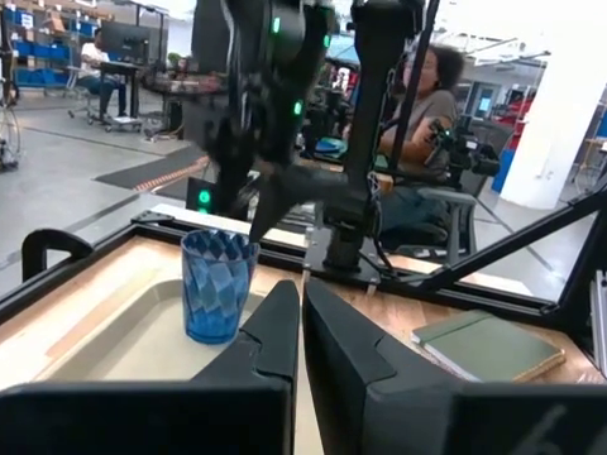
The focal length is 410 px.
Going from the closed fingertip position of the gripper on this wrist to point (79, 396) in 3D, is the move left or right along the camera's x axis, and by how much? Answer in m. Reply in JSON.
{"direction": "left", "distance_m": 0.021}

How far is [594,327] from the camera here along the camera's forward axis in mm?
611

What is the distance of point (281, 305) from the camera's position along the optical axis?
0.288ft

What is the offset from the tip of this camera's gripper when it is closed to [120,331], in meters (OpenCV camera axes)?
(-0.205, 0.096, 0.328)

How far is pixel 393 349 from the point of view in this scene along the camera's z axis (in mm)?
69

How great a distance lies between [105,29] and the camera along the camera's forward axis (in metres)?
4.880

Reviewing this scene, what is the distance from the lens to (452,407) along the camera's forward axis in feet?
0.127

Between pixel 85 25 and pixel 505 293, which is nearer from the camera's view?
pixel 505 293

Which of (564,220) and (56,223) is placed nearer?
(564,220)

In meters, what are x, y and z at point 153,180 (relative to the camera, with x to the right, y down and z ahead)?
(-1.394, -0.440, 3.703)

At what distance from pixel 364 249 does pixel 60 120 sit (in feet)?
18.974

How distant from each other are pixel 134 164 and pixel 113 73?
1.807 m

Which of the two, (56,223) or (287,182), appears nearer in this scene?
(287,182)

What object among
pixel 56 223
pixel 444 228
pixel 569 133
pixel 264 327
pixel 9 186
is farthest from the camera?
pixel 569 133

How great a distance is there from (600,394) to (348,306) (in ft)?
0.178

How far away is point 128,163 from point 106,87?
186.3cm

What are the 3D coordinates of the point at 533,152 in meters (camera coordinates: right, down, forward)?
(2.480, -0.816, 4.626)

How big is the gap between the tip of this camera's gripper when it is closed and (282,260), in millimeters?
583

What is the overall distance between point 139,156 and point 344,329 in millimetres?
4718

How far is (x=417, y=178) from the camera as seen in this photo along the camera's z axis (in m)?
1.624

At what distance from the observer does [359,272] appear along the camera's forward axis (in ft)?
2.219

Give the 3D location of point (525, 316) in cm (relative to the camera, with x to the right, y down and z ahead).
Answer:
(34.6, 14.0, 66.5)

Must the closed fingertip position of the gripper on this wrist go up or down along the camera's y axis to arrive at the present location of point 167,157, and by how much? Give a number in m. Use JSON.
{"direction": "up", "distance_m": 0.809}

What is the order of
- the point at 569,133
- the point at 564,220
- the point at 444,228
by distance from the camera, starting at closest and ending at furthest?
the point at 564,220 < the point at 444,228 < the point at 569,133

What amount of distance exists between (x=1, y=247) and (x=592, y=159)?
5.803 m

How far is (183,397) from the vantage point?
34 millimetres

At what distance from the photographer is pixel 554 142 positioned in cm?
447.6
